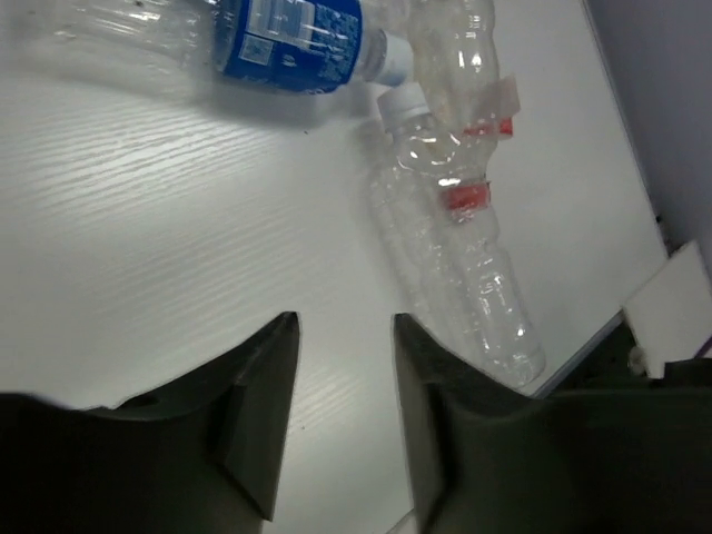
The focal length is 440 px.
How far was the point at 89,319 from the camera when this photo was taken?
0.703ft

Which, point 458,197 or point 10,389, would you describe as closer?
point 10,389

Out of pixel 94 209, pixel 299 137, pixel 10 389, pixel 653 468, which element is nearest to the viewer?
pixel 653 468

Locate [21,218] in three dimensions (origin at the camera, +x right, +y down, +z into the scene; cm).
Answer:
(-16.1, -2.6, 20.5)

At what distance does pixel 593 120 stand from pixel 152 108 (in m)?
0.44

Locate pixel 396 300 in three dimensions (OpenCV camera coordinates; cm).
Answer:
(2.7, 2.0, 31.1)

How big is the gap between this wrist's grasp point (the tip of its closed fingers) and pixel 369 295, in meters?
0.15

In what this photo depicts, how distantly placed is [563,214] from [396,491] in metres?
0.30

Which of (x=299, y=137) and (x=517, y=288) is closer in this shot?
(x=299, y=137)

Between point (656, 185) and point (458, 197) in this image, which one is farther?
point (656, 185)

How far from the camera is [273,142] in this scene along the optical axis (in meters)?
0.28

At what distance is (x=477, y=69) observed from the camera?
0.31 m

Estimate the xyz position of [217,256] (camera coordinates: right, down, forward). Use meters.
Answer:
(-0.081, -0.010, 0.250)

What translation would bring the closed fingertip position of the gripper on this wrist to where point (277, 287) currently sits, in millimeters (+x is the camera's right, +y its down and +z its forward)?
(-44, -8, 117)

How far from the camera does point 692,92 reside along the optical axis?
1.593 feet

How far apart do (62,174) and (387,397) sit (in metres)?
0.23

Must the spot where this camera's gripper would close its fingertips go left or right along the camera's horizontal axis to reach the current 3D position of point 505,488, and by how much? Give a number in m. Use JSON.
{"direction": "right", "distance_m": 0.021}

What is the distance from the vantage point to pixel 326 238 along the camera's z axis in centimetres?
28.7

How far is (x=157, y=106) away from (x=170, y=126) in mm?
13

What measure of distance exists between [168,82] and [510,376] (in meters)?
0.33

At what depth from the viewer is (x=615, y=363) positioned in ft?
1.42

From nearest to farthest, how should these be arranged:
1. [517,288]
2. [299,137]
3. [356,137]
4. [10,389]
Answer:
[10,389] < [299,137] < [356,137] < [517,288]

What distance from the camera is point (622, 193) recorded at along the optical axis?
0.48m

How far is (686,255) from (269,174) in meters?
0.53

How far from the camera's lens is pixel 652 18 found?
19.19 inches

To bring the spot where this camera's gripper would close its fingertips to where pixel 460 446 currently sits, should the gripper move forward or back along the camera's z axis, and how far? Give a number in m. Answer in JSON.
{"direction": "back", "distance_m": 0.098}

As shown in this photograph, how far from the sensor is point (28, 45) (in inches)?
8.41
